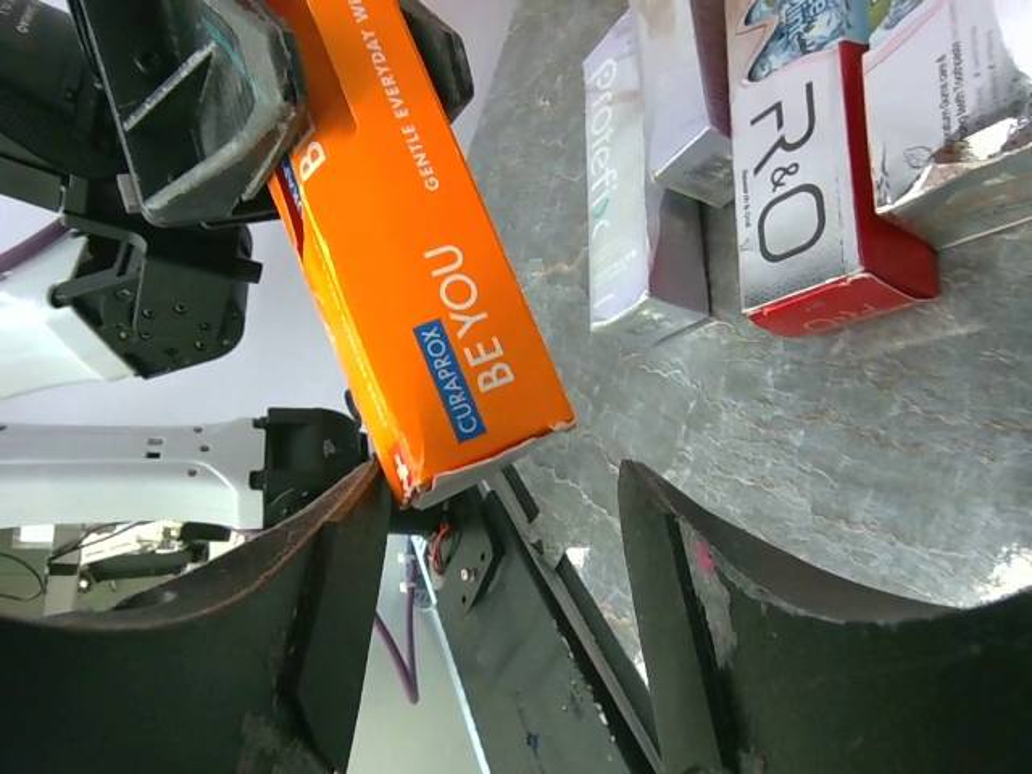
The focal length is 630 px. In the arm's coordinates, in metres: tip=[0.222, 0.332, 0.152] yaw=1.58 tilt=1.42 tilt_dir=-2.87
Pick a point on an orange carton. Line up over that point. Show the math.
Orange carton: at (442, 353)
Going straight down, the gripper lands at: (858, 528)
Gap right in the image ≈ 0.018 m (measured in the arm's xy plane; from this camera angle, the point appears left of the landing spot)
Gap up in the image ≈ 0.019 m
Image right, in the arm's axes = (cos(yaw), sin(yaw)) = (cos(1.58), sin(1.58)) = (-0.009, 1.000)
Image up, in the arm's axes = (-sin(yaw), cos(yaw)) = (-1.000, -0.009)
Move = gap right × image right + gap up × image up = 0.018 × (-0.009, 1.000) + 0.019 × (-1.000, -0.009) = (-0.019, 0.018) m
New position = tip + move = (0.222, 0.332) + (-0.019, 0.018) = (0.203, 0.350) m
Length of the move = √((-0.019)² + 0.018²) = 0.026 m
Already lined up (within 0.02 m)? 0.026 ≥ 0.02, so no
